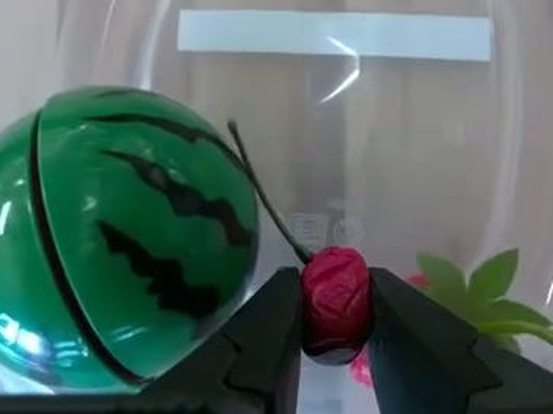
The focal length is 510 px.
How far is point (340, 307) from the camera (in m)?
0.093
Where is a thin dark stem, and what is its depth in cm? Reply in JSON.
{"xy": [279, 223], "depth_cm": 13.8}
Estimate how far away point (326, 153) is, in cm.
14.2
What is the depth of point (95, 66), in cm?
14.7
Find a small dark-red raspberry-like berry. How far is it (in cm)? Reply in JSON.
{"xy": [335, 298], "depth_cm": 9.4}
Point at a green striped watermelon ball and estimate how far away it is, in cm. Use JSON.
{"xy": [98, 238], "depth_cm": 8.0}
